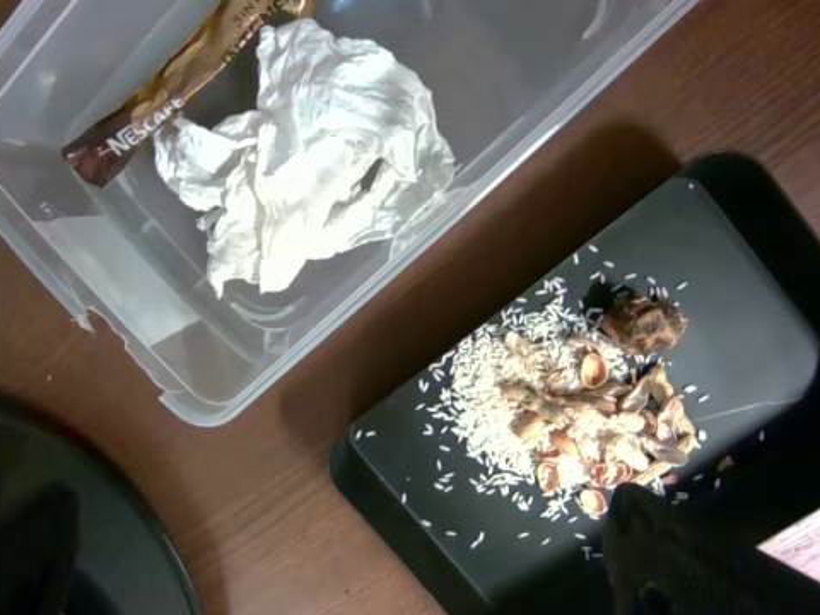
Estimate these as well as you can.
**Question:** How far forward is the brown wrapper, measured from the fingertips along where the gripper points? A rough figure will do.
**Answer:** The brown wrapper: 23cm.

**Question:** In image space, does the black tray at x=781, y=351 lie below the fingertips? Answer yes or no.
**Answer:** No.

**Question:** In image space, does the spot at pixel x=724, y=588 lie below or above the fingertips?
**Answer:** The spot at pixel x=724, y=588 appears below the fingertips in the shot.

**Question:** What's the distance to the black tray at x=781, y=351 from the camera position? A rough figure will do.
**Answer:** 31cm or so.

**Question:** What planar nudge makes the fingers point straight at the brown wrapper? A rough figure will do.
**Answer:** That's 13cm to the left and 2cm up.

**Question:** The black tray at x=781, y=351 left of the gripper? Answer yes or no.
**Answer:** No

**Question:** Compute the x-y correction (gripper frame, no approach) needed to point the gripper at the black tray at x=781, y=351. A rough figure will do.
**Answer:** Shift 25cm to the right and 8cm down.

